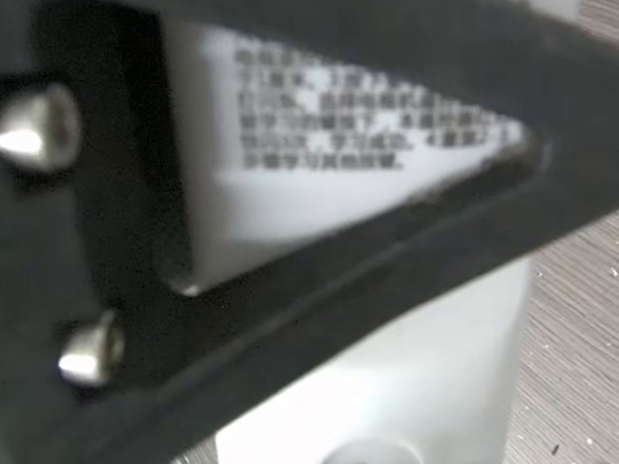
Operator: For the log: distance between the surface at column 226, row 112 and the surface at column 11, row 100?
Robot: Approximately 2.3 centimeters.
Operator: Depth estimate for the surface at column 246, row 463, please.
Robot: Approximately 9.2 centimeters.
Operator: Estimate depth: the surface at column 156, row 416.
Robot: Approximately 6.5 centimeters.
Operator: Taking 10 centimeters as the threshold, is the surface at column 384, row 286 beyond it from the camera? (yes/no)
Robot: No.
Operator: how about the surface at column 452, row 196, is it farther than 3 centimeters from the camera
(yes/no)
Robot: Yes.
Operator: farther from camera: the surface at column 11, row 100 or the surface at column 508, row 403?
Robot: The surface at column 508, row 403.
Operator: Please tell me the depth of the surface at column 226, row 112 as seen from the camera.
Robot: Approximately 6.7 centimeters.
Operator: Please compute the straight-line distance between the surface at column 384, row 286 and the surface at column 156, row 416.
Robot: Approximately 2.7 centimeters.
